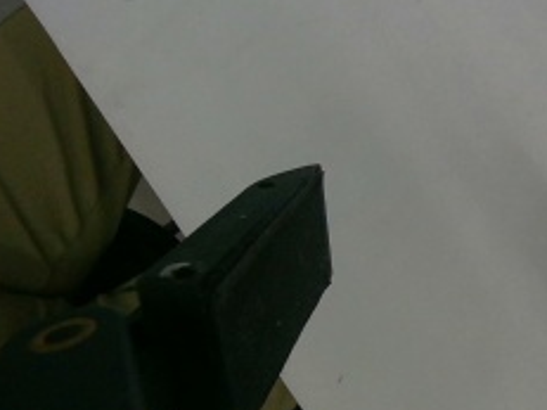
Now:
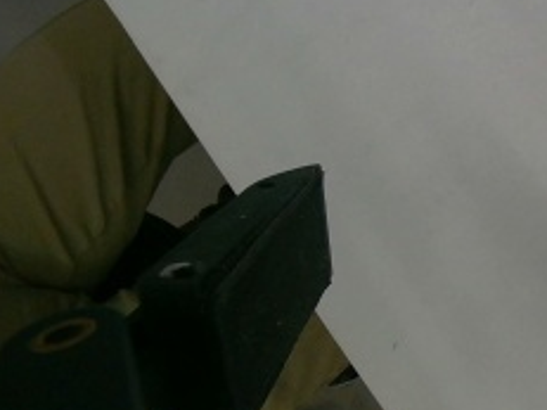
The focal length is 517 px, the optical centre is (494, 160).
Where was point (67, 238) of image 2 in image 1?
[40, 242]
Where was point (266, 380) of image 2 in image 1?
on the gripper
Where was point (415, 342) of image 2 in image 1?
[362, 376]
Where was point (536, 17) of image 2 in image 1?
[491, 15]
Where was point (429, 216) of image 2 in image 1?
[376, 240]
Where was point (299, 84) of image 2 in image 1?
[235, 94]
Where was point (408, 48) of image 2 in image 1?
[351, 53]
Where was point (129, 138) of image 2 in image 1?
[97, 139]
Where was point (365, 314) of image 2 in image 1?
[310, 345]
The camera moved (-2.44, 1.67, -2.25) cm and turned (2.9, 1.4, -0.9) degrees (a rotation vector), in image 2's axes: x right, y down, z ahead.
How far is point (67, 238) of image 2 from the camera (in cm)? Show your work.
Match in image 1: (40, 242)
Lens distortion: small
Corrected for the turn = (40, 242) rotated by (-2.9, -1.4, 0.9) degrees = (11, 264)
Parallax in x = 11 − 67 = -56 px
Pixels from centre = 11 − 494 = -483 px
Depth = (focal length × move right − pixels from centre × move ahead) / parallax = (517 × (-2.44) − (-483) × (-2.25)) / (-56) = (-1261.48 − 1086.75) / (-56) = -2348.23 / (-56) = 41.9 cm
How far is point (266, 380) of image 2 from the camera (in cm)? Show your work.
Match in image 1: it moves with the camera, so can't triangulate
Depth by eye ≈ 7.4 cm
